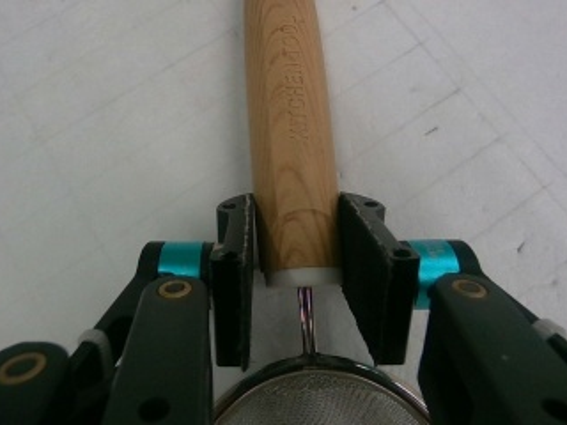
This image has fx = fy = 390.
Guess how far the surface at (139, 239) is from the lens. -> 110 mm.
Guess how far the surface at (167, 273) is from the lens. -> 72 mm.
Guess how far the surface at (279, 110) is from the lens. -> 94 mm.
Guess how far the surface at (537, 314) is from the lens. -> 111 mm.
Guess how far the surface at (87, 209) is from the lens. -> 111 mm.
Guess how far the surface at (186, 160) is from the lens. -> 115 mm.
